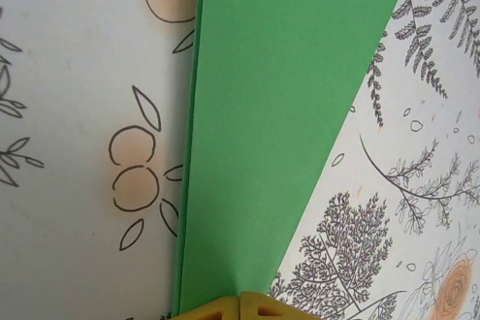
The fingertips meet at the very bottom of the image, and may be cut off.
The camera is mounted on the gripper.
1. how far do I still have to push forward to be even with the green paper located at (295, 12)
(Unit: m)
Approximately 0.021 meters.
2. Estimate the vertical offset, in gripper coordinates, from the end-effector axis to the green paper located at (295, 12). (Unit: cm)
Move 6.8 centimeters up.
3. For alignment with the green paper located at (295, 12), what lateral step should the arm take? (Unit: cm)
That's 1.2 centimeters right.
